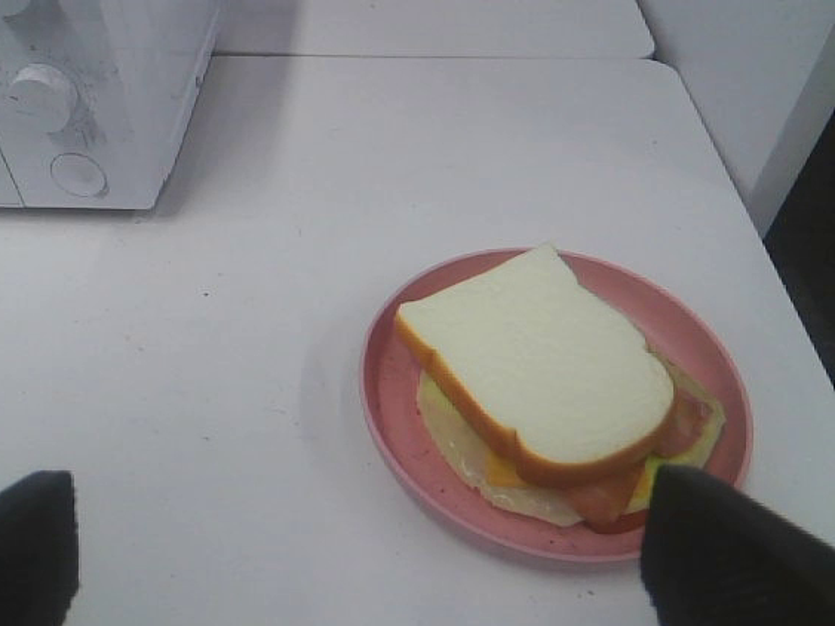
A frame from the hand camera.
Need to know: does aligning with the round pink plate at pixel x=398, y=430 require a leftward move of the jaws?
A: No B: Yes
A
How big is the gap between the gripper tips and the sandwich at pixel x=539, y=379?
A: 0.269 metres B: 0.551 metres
A
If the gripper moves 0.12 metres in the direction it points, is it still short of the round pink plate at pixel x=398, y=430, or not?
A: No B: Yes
B
